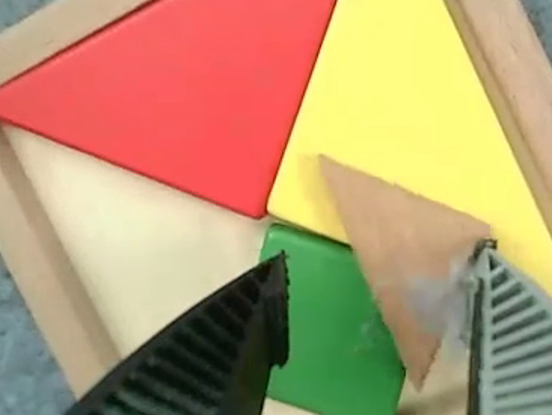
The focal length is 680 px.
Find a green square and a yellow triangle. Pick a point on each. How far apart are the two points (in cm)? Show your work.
Green square: at (343, 373), depth: about 13.7 cm
Yellow triangle: at (397, 107), depth: about 13.1 cm
Gap in the image plane: about 5.4 cm
Depth gap = 13.7 - 13.1 = 0.6 cm
Straight-line distance = sqrt(gap in the image plane^2 + depth gap^2) = sqrt(5.4^2 + 0.6^2) = 5.4 cm
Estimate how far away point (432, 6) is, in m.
0.13
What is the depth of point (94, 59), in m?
0.14
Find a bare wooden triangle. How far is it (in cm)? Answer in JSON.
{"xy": [392, 252], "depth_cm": 12.3}
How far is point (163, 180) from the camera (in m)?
0.14
